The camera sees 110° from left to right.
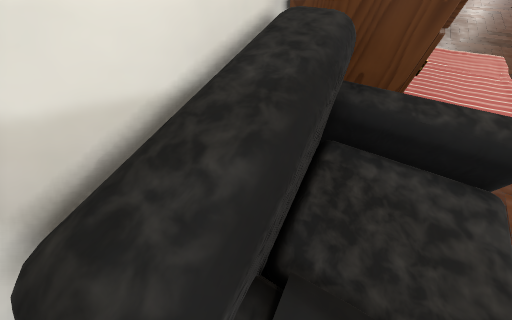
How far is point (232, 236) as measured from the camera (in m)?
0.199

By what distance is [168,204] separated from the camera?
20.1 cm

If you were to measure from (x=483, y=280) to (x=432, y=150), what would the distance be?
0.312 metres

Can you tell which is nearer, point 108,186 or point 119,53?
point 108,186

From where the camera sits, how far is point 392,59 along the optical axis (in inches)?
23.12

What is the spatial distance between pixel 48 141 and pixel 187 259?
22.5 cm

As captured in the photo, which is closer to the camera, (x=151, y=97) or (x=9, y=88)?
(x=9, y=88)

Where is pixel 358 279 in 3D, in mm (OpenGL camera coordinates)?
(234, -272, -409)

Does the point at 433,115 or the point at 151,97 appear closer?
the point at 151,97

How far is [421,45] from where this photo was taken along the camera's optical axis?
0.529 meters

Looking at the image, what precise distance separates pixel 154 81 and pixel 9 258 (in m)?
0.304

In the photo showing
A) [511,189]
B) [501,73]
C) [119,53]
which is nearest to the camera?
[119,53]

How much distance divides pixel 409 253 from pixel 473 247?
149 mm

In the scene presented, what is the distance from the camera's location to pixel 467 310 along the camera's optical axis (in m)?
0.367

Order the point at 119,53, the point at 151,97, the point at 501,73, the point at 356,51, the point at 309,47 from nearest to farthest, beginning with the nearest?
the point at 119,53
the point at 151,97
the point at 309,47
the point at 356,51
the point at 501,73

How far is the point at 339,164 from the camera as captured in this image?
0.571 meters

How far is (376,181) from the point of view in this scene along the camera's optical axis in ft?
1.742

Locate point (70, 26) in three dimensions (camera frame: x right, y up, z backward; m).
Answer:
(-0.207, 0.149, -0.200)

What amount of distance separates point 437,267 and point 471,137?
1.091ft

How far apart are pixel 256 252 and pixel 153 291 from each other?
0.392 feet

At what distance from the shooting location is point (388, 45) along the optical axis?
565 millimetres

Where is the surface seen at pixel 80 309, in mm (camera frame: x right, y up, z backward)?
(-152, -130, -156)

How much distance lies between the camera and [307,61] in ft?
1.106
